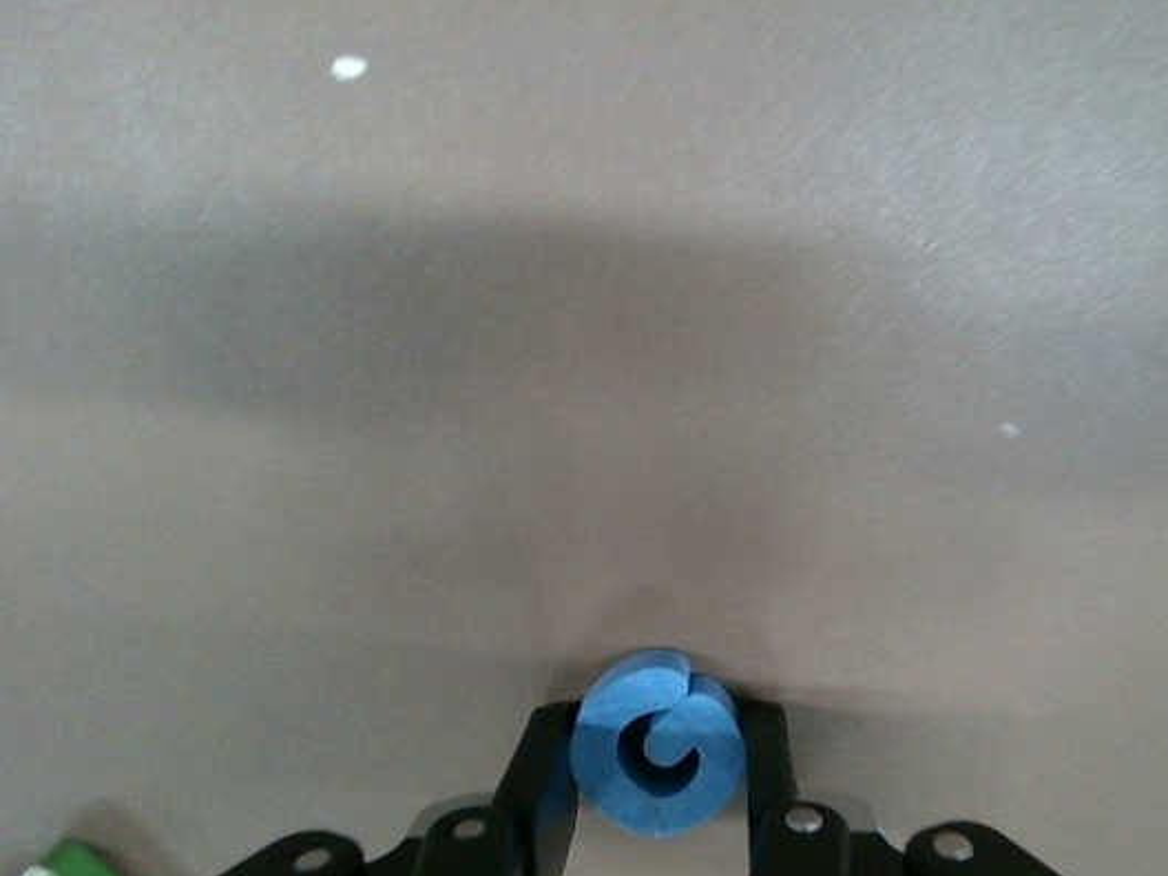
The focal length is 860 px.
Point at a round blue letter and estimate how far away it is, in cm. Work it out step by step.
Location: (653, 742)
Endpoints: (589, 692), (727, 800)
Size in the image = sqrt((727 - 589)^2 + (800 - 692)^2) = 175 px
Real size: about 3.1 cm
Distance from the camera = focal length * real size / size in the image = 860 * 3.1 / 175 = 15.2 cm
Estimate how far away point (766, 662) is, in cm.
15.4
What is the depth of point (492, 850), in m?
0.111
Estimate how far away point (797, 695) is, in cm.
15.5
